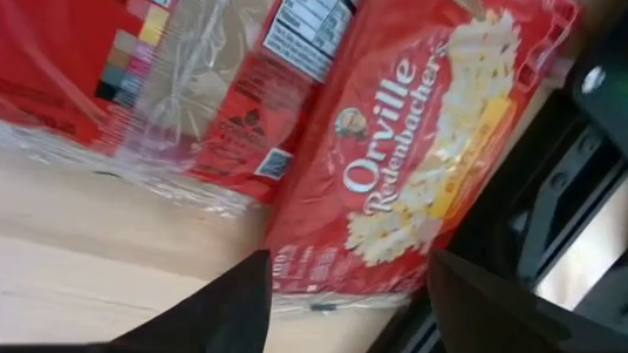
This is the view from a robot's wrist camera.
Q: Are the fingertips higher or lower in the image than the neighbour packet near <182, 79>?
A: In the image, the fingertips appear lower than the neighbour packet near <182, 79>.
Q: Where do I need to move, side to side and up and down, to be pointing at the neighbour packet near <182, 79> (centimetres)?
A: Go 5.3 cm left and 4.9 cm up.
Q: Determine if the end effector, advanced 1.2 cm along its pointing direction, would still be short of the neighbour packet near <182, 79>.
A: Yes.
